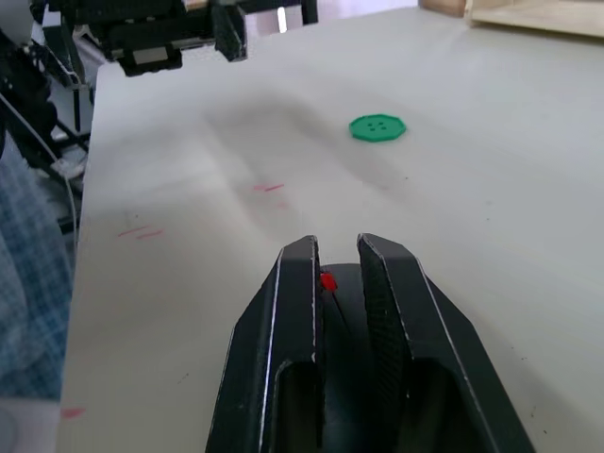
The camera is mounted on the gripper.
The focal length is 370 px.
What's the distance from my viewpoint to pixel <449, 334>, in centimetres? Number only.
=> 6.2
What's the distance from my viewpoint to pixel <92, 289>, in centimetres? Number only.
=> 20.3
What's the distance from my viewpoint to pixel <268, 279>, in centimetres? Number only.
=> 7.6
